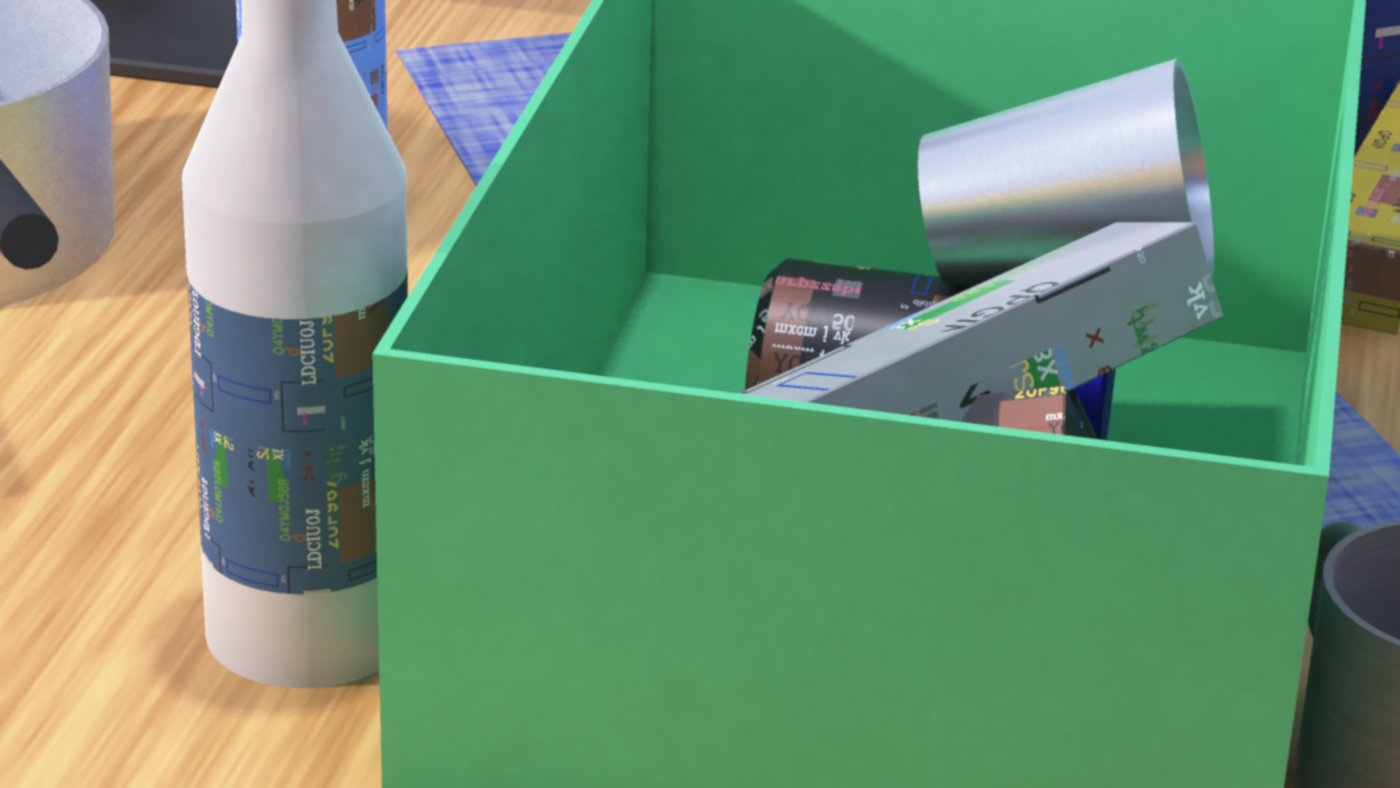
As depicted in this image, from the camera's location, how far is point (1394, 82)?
1589mm

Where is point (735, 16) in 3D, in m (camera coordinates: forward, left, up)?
(1.392, -0.015, 0.160)

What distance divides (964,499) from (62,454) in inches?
17.65

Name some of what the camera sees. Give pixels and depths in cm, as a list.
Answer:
- box (1023, 327): 111.6 cm

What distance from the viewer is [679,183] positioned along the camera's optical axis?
1.435 metres

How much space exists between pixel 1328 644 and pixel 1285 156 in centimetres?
33.0

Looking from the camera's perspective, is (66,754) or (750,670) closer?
(750,670)

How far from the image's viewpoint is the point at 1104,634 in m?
1.034

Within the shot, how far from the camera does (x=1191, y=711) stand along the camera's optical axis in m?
1.041

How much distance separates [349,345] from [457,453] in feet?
0.279

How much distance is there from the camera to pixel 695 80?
4.626ft

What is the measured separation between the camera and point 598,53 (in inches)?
51.26

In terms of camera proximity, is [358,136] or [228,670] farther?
[228,670]

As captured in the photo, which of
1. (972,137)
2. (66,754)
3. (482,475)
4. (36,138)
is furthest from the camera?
(36,138)

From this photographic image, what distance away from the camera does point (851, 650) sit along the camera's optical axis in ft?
3.466

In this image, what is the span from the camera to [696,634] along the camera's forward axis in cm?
106.6

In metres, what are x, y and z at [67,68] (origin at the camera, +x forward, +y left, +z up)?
(1.506, 0.290, 0.149)

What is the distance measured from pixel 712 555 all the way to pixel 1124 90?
28.8cm
